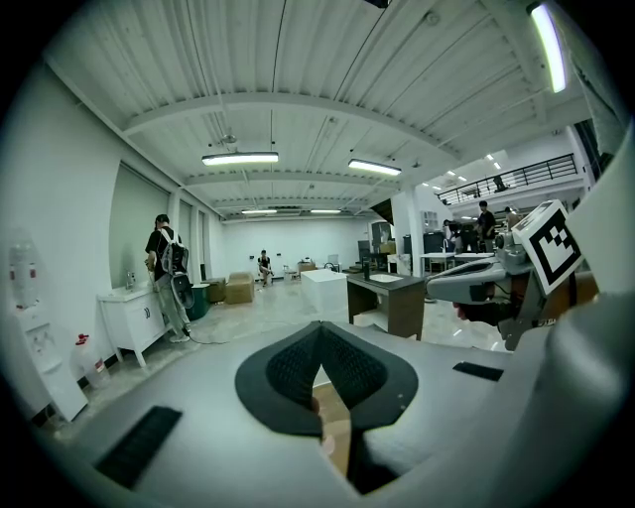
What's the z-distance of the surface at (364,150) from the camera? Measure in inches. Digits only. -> 98.8
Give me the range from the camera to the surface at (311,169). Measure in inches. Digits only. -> 124.7
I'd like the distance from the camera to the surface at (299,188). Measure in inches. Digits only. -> 164.1
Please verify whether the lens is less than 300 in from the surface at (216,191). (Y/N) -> Y
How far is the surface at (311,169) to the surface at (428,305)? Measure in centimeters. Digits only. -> 366.9
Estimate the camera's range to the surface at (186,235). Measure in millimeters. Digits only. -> 3085
